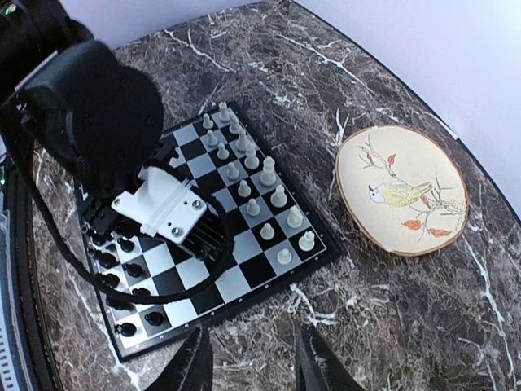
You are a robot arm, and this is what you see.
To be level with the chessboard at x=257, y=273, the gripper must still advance 17 centimetres.
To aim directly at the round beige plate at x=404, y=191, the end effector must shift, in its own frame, down.
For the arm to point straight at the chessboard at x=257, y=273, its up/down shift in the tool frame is 12 centimetres down.
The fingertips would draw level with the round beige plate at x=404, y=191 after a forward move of 25 centimetres.
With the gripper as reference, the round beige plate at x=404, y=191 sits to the right.
